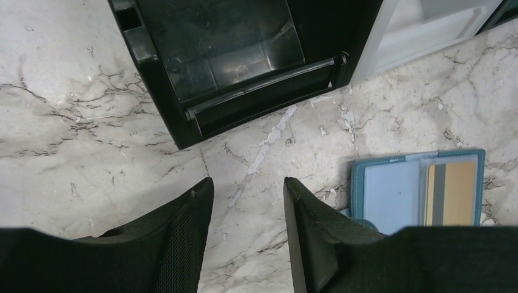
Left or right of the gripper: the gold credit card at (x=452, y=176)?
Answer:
right
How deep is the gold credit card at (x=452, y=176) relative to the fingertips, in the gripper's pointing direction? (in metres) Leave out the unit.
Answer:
0.052
